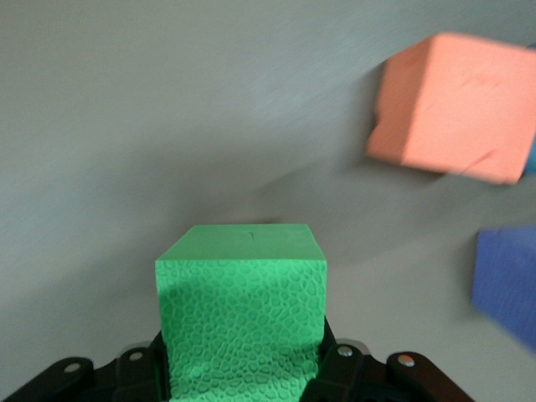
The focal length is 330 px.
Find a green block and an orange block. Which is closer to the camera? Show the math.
Green block: at (240, 309), depth ≈ 11.4 cm
Orange block: at (452, 105), depth ≈ 15.3 cm
Depths: 11.4 < 15.3
Answer: green block
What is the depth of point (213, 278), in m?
0.11
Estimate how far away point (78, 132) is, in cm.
20.1
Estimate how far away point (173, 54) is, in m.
0.19
